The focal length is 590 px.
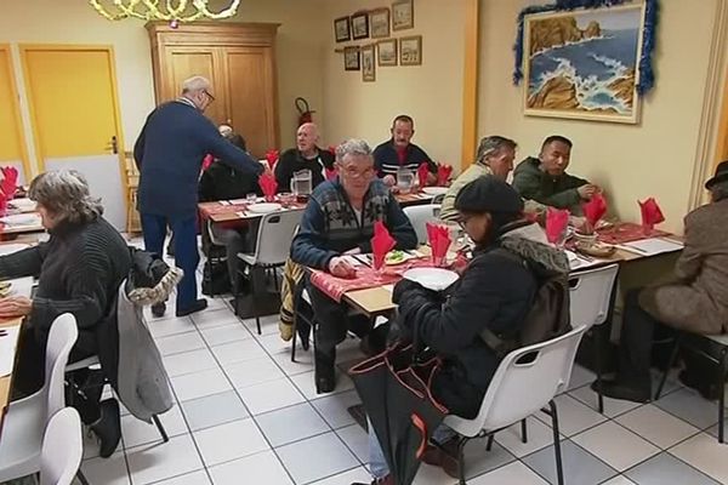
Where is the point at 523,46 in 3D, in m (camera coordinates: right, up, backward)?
(1.05, 1.29, -3.88)

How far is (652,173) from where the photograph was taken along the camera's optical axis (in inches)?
129

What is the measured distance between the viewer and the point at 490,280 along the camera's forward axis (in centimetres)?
169

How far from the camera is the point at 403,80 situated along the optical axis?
5312mm

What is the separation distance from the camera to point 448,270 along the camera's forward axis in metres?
2.31

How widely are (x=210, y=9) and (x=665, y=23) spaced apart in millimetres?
4501

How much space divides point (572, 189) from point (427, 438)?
216 centimetres

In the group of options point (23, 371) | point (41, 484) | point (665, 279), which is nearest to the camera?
point (41, 484)

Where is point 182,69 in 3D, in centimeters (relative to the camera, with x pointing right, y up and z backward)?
(-177, 169, -574)

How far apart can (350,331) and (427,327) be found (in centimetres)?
124

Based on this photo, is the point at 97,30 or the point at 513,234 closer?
the point at 513,234

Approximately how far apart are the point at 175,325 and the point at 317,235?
1.47 m

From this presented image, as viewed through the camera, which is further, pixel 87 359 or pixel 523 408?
pixel 87 359

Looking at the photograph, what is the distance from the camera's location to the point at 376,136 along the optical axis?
5.89 metres

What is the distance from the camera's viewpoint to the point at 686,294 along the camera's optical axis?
2.56 metres

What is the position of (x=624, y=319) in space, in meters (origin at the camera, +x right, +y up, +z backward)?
(1.25, -0.37, -2.83)

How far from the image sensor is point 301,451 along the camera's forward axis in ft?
7.91

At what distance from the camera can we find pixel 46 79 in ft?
18.5

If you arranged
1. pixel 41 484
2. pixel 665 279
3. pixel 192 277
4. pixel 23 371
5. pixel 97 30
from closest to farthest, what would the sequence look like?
pixel 41 484 → pixel 23 371 → pixel 665 279 → pixel 192 277 → pixel 97 30

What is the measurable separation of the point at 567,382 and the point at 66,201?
6.27ft

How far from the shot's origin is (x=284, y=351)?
131 inches

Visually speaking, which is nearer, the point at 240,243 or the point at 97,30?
the point at 240,243

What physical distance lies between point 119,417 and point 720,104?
319 cm
